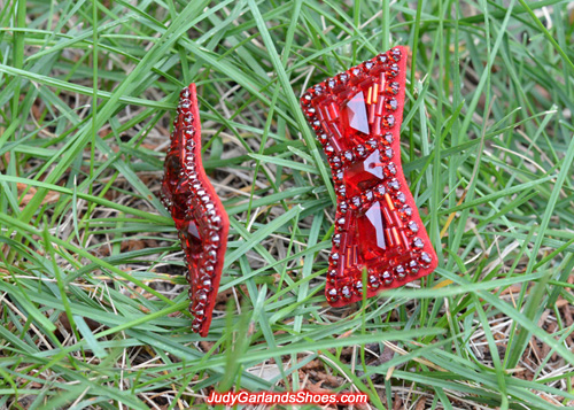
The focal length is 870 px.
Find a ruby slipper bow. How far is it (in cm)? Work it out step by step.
Pixel: (367, 179)
Edges: (358, 64), (377, 292)
Apparent size = sqrt((377 - 358)^2 + (292 - 64)^2) = 229 px
True size: about 7.0 cm
Distance = focal length * true size / apparent size = 870 * 7.0 / 229 = 26.6 cm
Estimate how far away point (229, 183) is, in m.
0.308
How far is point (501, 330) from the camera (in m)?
0.279
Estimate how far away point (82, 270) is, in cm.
26.0
